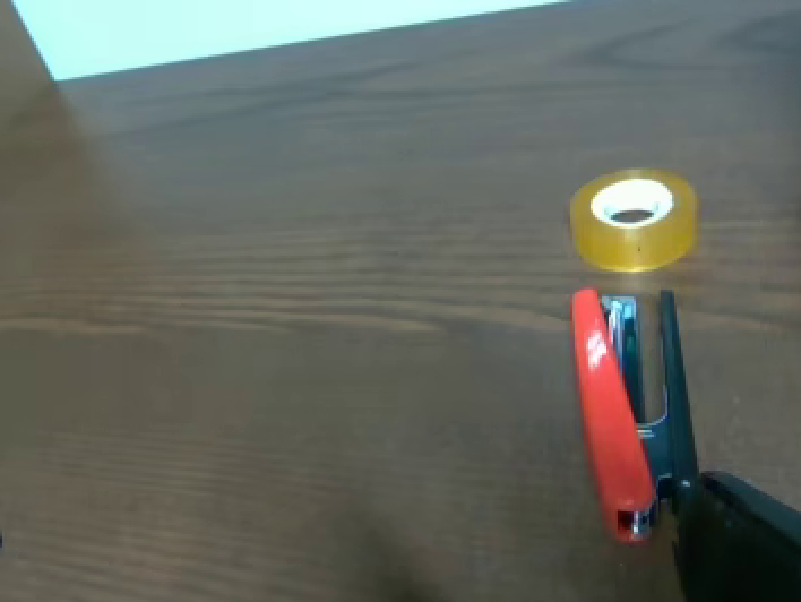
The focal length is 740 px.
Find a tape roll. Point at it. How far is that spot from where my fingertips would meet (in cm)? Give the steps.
Where the fingertips would meet: pixel (322, 510), depth ≈ 9.5 cm
Tape roll: pixel (634, 207), depth ≈ 34.4 cm
Ahead = object depth - fingertip depth = 34.4 - 9.5 = 24.9 cm
Right of the fingertips ≈ 14.4 cm
Down from the fingertips ≈ -5.4 cm
Total distance = √(ahead² + right² + down²) = √(24.9² + 14.4² + (-5.4)²) = 29.3 cm
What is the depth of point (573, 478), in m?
0.260
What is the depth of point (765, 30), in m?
0.458
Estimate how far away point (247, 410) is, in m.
0.328
